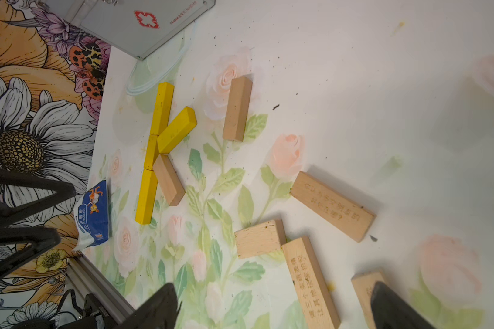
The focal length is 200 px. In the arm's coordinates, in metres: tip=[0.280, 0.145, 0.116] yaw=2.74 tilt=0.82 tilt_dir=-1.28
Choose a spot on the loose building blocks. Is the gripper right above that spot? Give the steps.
Loose building blocks: pixel (332, 205)
Spot straight below the gripper: (343, 247)
Error right in the picture: about -0.004 m
Error up in the picture: about 0.035 m
Picture right, in the arm's axes = (cos(yaw), sin(yaw)) = (cos(2.74), sin(2.74)) = (-0.920, 0.391)
Picture up, in the arm's axes = (-sin(yaw), cos(yaw)) = (-0.391, -0.920)
Move = error right * picture right + error up * picture up = -0.004 * (-0.920, 0.391) + 0.035 * (-0.391, -0.920) = (-0.010, -0.034) m
Target = tip + move = (0.280, 0.145) + (-0.010, -0.034) = (0.270, 0.111) m
Length of the move = sqrt((-0.010)^2 + (-0.034)^2) = 0.035 m
Lined up (within 0.02 m)? 0.035 >= 0.02, so no
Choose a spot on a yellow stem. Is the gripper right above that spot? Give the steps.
Yellow stem: pixel (148, 185)
Spot straight below the gripper: (343, 247)
Error right in the picture: about -0.333 m
Error up in the picture: about 0.064 m
Picture right, in the arm's axes = (cos(yaw), sin(yaw)) = (cos(2.74), sin(2.74)) = (-0.920, 0.391)
Picture up, in the arm's axes = (-sin(yaw), cos(yaw)) = (-0.391, -0.920)
Move = error right * picture right + error up * picture up = -0.333 * (-0.920, 0.391) + 0.064 * (-0.391, -0.920) = (0.281, -0.189) m
Target = tip + move = (0.280, 0.145) + (0.281, -0.189) = (0.561, -0.044) m
Length of the move = sqrt(0.281^2 + (-0.189)^2) = 0.339 m
Lined up (within 0.02 m)? 0.339 >= 0.02, so no
